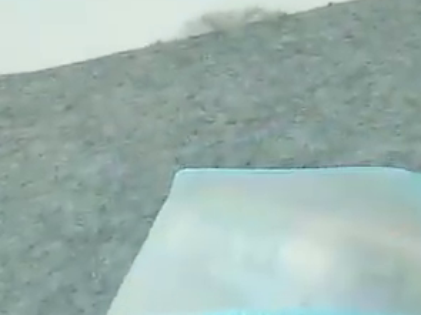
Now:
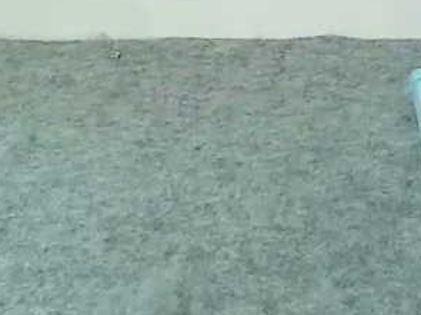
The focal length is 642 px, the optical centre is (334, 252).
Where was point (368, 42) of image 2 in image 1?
[38, 73]
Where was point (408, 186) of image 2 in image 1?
[103, 211]
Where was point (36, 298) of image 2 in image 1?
out of view
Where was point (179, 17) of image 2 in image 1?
out of view
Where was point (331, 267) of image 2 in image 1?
out of view
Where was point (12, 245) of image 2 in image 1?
out of view
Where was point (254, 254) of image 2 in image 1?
out of view
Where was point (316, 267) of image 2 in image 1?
out of view
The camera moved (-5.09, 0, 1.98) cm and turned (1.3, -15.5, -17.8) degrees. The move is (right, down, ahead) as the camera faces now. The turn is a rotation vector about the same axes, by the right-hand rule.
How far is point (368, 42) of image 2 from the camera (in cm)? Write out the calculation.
Same point in image 1: (38, 73)
Lens distortion: small
Without the rotation = (38, 73) rotated by (-1.3, 15.5, 17.8) degrees = (288, 50)
Shift in x = 288 − 368 = -80 px
Pixels from centre = 288 − 334 = -46 px
Depth = (focal length × move right − pixels from centre × move ahead) ÷ shift = (642 × (-5.09) − (-46) × 1.98) ÷ (-80) = (-3267.78 − (-91.08)) ÷ (-80) = -3176.7 ÷ (-80) = 39.7 cm
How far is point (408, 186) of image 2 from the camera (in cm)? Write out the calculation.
Same point in image 1: (103, 211)
Lens distortion: small
Without the rotation = (103, 211) rotated by (-1.3, 15.5, 17.8) degrees = (303, 188)
Shift in x = 303 − 408 = -105 px
Pixels from centre = 303 − 334 = -31 px
Depth = (focal length × move right − pixels from centre × move ahead) ÷ shift = (642 × (-5.09) − (-31) × 1.98) ÷ (-105) = (-3267.78 − (-61.38)) ÷ (-105) = -3206.4 ÷ (-105) = 30.5 cm
